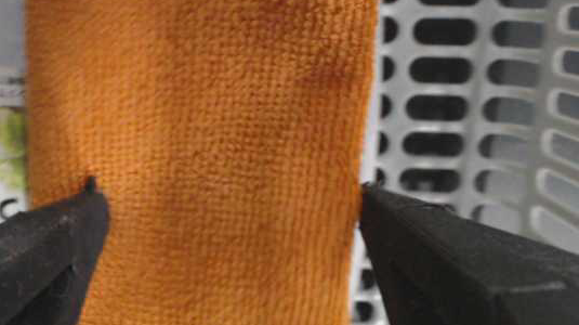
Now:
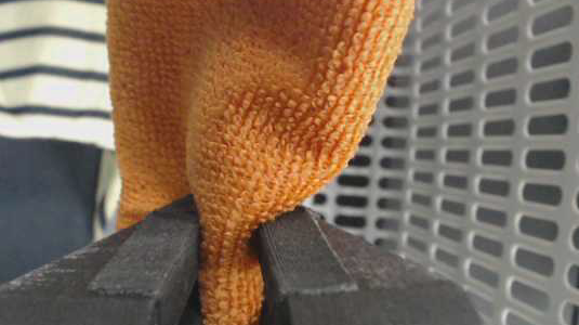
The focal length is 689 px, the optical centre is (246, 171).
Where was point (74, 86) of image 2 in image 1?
out of view
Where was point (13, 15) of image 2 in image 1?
out of view
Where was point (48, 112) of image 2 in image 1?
out of view
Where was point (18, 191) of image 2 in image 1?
out of view
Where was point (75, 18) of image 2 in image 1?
out of view
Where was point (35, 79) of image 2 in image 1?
out of view
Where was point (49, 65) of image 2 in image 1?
out of view
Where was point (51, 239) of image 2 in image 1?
out of view
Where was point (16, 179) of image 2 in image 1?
out of view
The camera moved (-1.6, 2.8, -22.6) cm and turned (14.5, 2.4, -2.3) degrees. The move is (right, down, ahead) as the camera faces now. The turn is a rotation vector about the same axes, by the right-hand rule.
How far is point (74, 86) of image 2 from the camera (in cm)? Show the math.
Same point in image 1: out of view, so can't triangulate
Depth by eye ~ 34.6 cm
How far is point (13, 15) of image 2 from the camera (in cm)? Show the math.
Same point in image 1: out of view, so can't triangulate
Depth by eye ~ 34.4 cm
